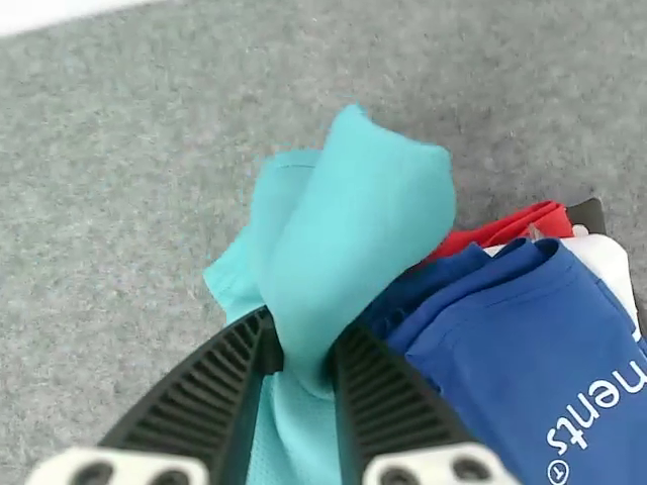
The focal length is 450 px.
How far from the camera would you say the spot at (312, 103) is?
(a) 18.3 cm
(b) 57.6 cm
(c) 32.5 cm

c

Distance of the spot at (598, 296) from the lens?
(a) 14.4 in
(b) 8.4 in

b

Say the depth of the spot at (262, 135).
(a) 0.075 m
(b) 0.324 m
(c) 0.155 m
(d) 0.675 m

b

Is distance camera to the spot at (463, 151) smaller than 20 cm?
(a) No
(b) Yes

a

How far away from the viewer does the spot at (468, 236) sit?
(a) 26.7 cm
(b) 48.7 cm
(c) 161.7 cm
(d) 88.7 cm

a

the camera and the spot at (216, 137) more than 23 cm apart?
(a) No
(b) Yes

b

